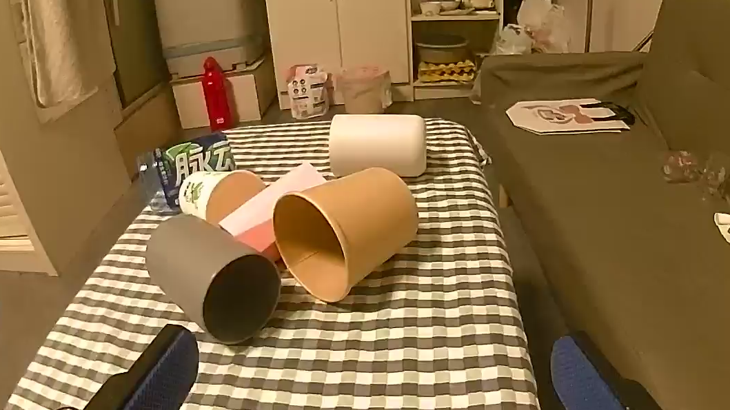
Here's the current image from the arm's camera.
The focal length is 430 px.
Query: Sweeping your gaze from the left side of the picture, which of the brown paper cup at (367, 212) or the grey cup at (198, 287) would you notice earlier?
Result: the grey cup
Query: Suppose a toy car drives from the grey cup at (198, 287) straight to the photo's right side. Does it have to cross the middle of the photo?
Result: yes
